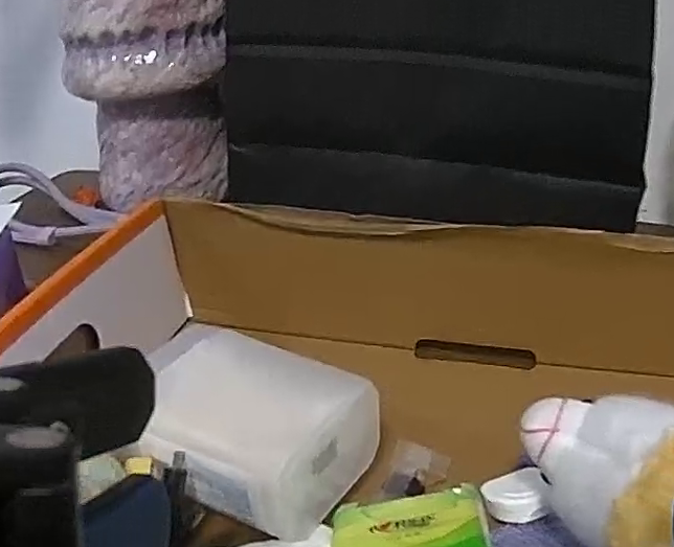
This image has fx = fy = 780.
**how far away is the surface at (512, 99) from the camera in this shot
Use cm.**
Roughly 41.6 centimetres from the viewpoint.

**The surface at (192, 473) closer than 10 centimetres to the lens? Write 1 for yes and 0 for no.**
0

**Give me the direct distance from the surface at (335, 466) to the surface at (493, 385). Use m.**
Around 0.113 metres, point to point.

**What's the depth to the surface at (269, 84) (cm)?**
46.7 centimetres or so.

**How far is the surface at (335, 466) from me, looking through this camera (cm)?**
That's 26.8 centimetres.

